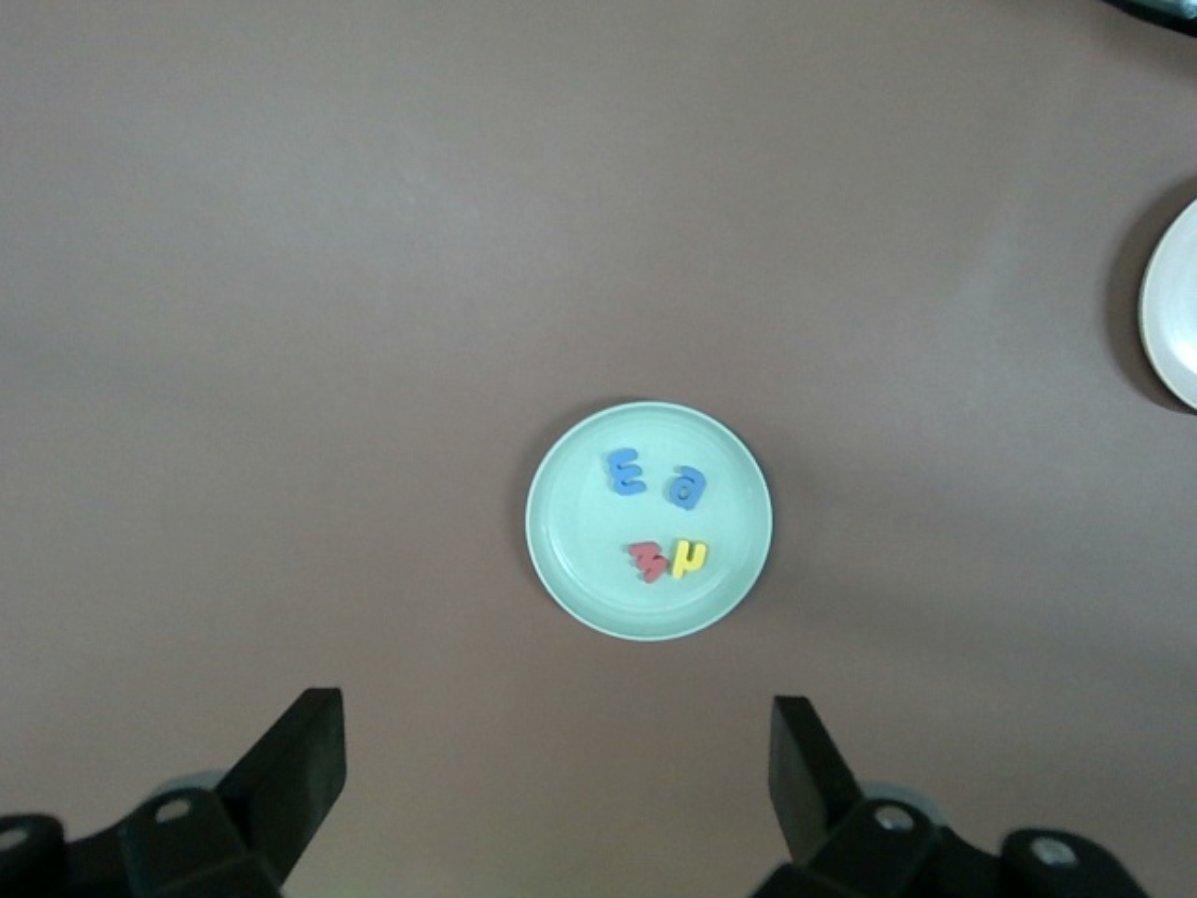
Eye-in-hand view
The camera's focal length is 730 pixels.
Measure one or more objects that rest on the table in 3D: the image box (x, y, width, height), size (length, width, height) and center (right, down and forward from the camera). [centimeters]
turquoise plate: [526, 402, 246, 240]; [19.6, 19.5, 2.1]; [4.1, 6.1, 60.5] cm

